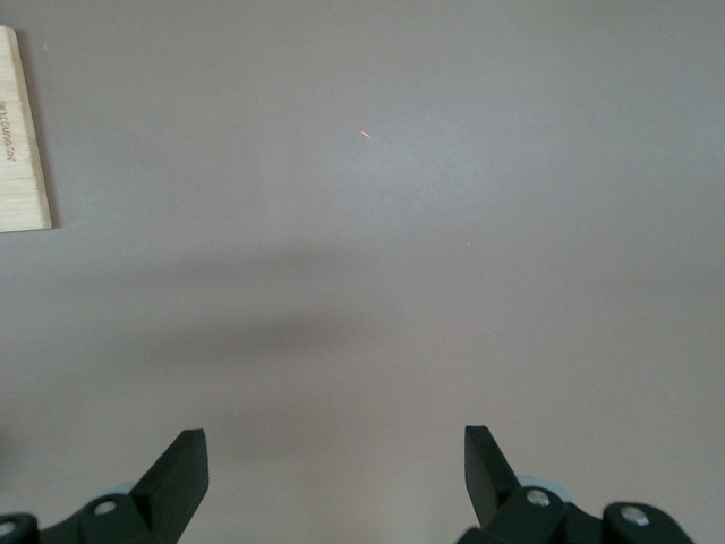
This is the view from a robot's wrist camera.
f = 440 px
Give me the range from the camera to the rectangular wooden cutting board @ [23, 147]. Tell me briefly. Approximately 53.0 centimetres.
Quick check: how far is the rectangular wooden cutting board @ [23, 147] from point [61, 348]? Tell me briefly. roughly 26.2 centimetres
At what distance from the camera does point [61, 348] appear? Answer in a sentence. That's 58.9 centimetres.
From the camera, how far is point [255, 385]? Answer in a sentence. That's 60.4 centimetres.
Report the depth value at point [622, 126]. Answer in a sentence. That's 55.9 centimetres.
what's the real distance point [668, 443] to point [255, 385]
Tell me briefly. 60.1 centimetres
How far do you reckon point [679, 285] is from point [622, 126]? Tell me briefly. About 23.0 centimetres, straight-line.
